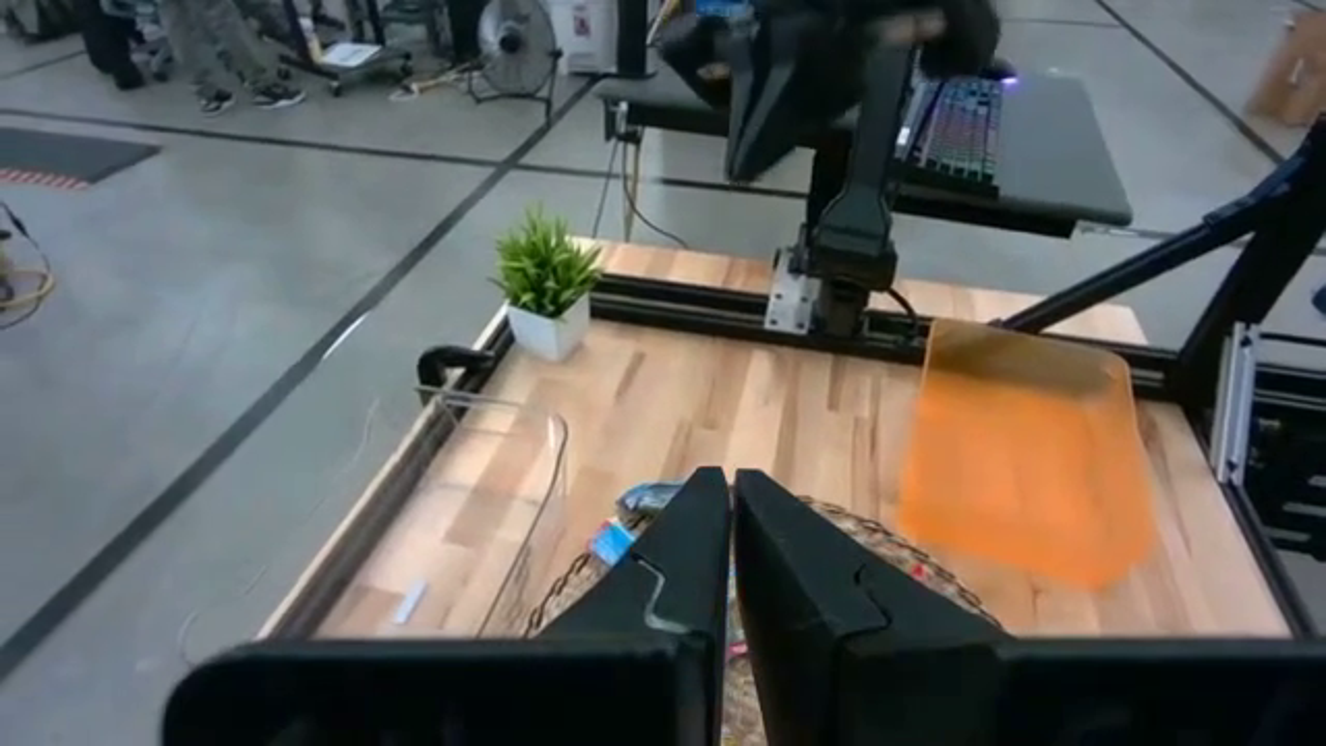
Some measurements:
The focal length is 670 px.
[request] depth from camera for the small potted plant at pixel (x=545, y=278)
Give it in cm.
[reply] around 68.1 centimetres
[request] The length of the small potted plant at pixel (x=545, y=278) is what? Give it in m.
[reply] around 0.144 metres
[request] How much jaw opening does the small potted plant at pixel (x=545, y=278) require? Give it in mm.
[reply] around 94 millimetres
